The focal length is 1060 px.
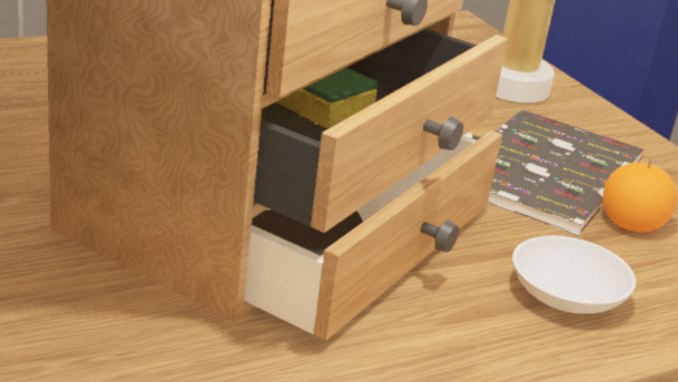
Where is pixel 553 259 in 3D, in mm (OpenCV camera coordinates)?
(192, 61, 947)

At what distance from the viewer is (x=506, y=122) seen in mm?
1194

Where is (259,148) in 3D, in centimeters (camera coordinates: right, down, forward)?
(-5.8, -3.1, 77.1)

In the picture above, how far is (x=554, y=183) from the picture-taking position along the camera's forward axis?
42.32 inches

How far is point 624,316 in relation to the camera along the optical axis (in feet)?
2.949

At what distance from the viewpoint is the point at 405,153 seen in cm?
83.9

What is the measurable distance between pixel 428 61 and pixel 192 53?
301mm

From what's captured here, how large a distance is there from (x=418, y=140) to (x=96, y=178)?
0.263 metres

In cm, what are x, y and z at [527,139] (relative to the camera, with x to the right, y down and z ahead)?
(20.6, -5.7, 116.1)

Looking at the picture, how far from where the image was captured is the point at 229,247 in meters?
0.801

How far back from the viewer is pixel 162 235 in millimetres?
837

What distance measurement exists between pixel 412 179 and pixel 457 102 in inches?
6.42

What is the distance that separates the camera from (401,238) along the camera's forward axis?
2.819 feet

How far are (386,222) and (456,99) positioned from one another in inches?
5.44

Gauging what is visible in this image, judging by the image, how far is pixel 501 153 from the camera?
3.680ft

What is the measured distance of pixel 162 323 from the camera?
2.674ft

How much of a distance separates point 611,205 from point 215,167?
1.390ft
